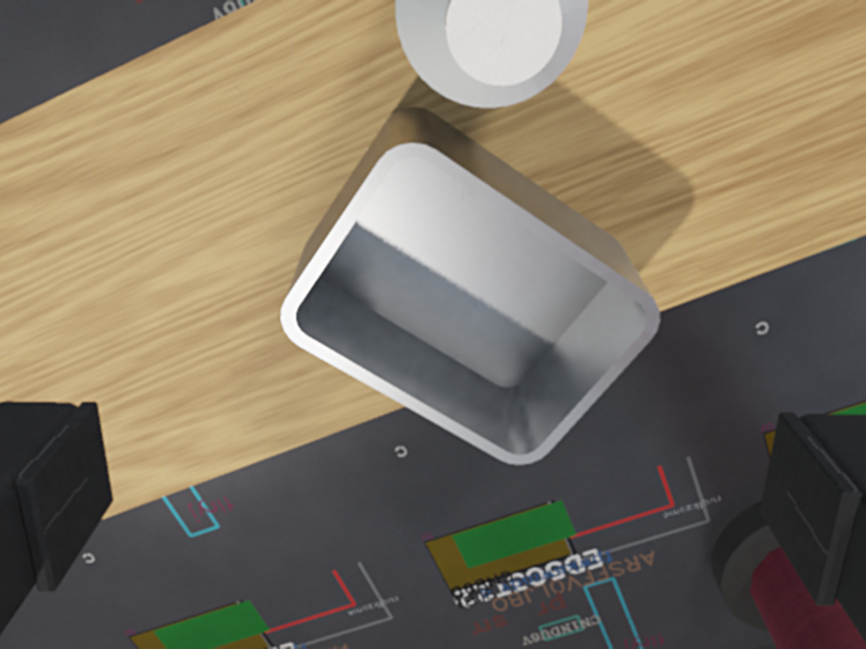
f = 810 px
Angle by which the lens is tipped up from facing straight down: 27 deg
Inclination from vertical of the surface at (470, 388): 0 deg
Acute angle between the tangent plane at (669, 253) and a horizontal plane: 0 deg
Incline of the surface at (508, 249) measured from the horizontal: 0 deg
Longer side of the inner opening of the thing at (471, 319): 122 millimetres
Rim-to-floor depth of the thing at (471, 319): 57 millimetres
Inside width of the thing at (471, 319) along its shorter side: 87 millimetres
